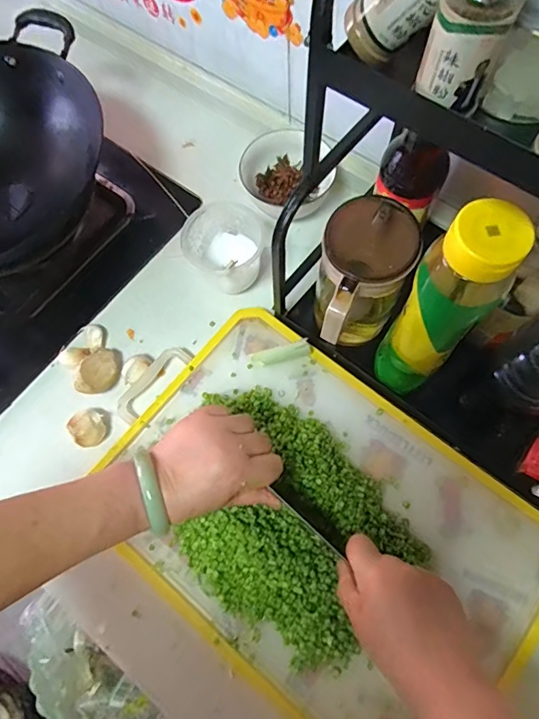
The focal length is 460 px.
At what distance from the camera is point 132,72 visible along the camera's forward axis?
704mm

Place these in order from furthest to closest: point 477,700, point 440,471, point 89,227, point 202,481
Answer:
point 89,227 → point 440,471 → point 202,481 → point 477,700

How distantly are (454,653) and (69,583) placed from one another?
413mm

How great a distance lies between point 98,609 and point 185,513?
25.2cm

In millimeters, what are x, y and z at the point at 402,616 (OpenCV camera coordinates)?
(96, 185, 331)

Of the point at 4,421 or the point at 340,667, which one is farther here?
the point at 4,421

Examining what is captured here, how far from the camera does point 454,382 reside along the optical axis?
0.537 m

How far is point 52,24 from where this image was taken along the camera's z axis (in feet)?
1.765

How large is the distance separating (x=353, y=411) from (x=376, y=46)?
1.113ft

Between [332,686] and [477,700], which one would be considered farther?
[332,686]

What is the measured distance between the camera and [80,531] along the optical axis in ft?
1.093

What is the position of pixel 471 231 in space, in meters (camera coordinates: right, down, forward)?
(0.137, -0.087, 0.312)

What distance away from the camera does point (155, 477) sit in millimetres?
386

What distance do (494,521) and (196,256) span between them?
1.422 ft

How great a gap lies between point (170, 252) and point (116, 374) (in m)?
0.172

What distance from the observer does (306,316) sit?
0.556 m

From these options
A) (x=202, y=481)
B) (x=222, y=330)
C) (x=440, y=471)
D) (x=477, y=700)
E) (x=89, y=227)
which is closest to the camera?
(x=477, y=700)

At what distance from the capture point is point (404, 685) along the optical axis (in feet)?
1.036

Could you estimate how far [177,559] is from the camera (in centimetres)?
46.3

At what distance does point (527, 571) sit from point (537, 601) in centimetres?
2.5

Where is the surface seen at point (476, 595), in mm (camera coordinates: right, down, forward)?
(198, 226, 439)

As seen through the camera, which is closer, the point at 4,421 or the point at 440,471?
the point at 440,471

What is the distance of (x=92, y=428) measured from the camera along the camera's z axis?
1.656 feet
